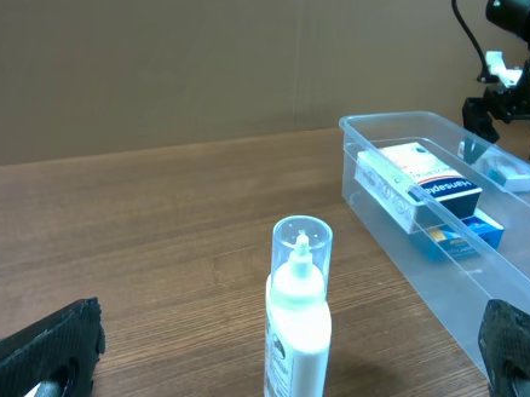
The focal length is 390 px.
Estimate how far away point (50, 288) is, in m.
0.34
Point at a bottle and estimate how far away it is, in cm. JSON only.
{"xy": [301, 237], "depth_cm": 19.0}
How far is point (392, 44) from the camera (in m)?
0.65
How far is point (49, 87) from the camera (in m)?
0.51
